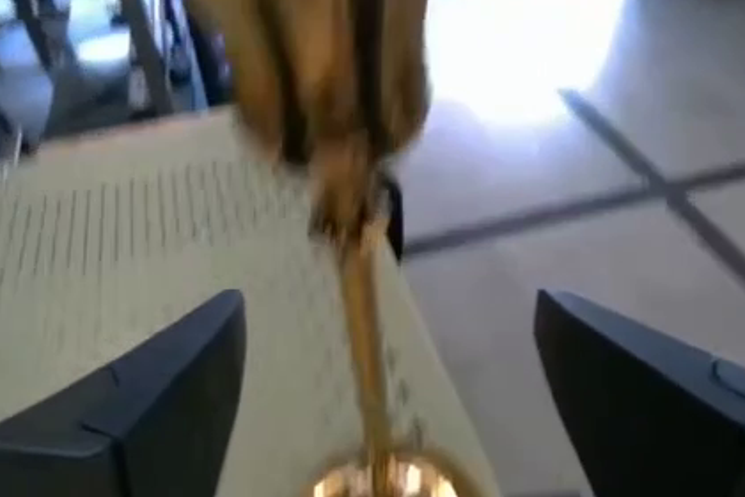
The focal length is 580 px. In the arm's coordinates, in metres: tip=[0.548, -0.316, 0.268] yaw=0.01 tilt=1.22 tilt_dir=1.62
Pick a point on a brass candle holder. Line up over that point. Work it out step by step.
Brass candle holder: pixel (352, 173)
Spot straight below the gripper: (406, 320)
Offset right in the image ≈ -0.007 m
Offset up in the image ≈ -0.006 m, ignoring height (the point only appears above the landing spot because of the viewpoint)
Image right, in the arm's axes = (cos(yaw), sin(yaw)) = (cos(0.01), sin(0.01)) = (1.000, 0.010)
Image up, in the arm's axes = (-sin(yaw), cos(yaw)) = (-0.010, 1.000)
Move = offset right · image right + offset up · image up = -0.007 · (1.000, 0.010) + (-0.006) · (-0.010, 1.000) = (-0.007, -0.006) m
New position = tip + move = (0.548, -0.316) + (-0.007, -0.006) = (0.541, -0.322) m
Length of the move = √((-0.007)² + (-0.006)²) = 0.009 m
Lined up to begin with (within 0.02 m)? 0.009 < 0.02, so yes
